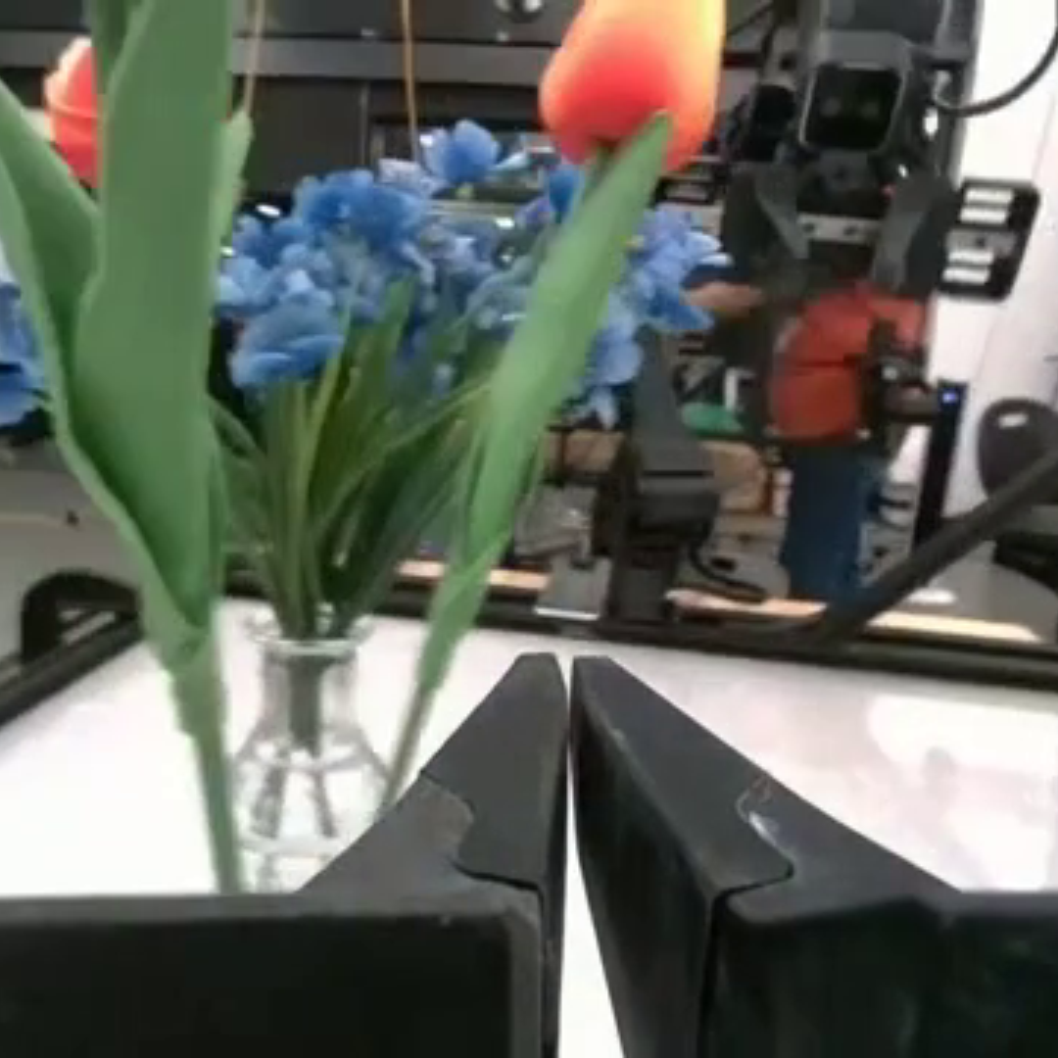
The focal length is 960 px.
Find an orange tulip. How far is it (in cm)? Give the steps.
Position in the image: (633, 69)
Edges: (549, 71), (716, 87)
Size in pixels = √((716 − 549)² + (87 − 71)²) = 168 px
Real size ≈ 3.0 cm
Distance = focal length × real size / size in pixels = 960 × 3.0 / 168 = 17.1 cm
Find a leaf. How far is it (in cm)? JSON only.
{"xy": [542, 362], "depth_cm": 18.0}
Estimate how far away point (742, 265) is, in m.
0.474
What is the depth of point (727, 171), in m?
0.466
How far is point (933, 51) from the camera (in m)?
0.463
